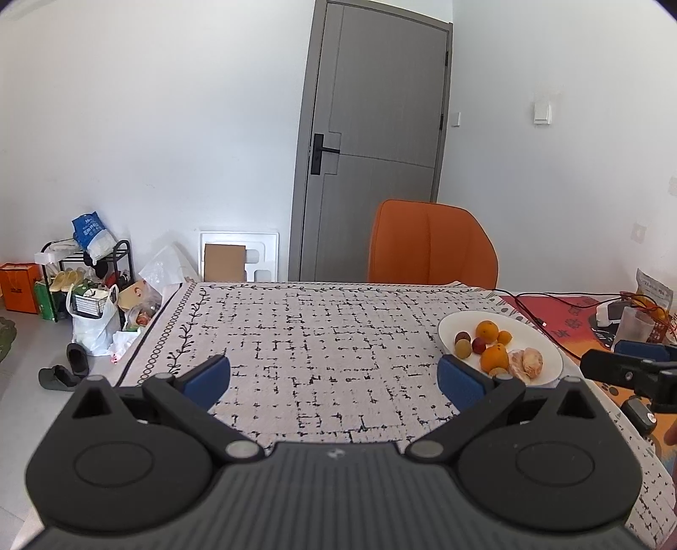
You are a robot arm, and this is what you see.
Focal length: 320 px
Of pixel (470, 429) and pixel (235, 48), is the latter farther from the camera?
Yes.
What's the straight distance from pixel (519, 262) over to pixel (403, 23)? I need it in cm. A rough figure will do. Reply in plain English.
Close to 157 centimetres.
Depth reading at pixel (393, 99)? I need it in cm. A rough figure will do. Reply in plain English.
Approximately 161 centimetres.
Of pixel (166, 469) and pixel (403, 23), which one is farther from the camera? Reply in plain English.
Pixel (403, 23), by depth.
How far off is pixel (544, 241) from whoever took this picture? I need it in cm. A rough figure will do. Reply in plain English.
103 centimetres or so.
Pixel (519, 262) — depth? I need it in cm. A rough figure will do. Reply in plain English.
Maybe 119 centimetres.
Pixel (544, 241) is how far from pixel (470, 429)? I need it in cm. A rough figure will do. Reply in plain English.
Around 126 centimetres, point to point.
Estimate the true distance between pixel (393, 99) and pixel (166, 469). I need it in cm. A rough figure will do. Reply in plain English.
The distance is about 195 centimetres.
